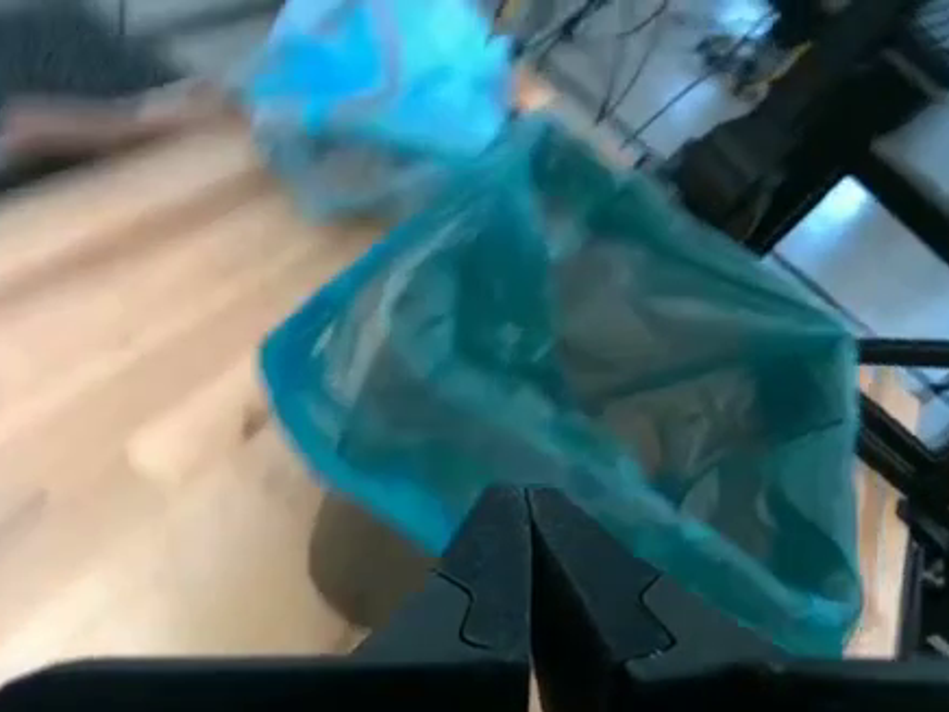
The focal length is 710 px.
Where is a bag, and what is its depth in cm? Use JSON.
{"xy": [379, 86], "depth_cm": 50.5}
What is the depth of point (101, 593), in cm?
36.3
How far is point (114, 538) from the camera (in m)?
0.381
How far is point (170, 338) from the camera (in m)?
0.464
